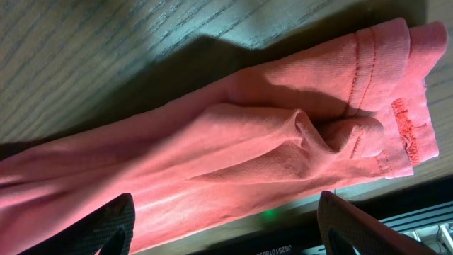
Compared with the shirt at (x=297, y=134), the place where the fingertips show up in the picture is lower.
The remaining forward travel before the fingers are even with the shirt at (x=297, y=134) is 0.038 m.
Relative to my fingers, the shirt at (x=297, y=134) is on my right.
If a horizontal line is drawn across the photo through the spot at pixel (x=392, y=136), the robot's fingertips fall below it.
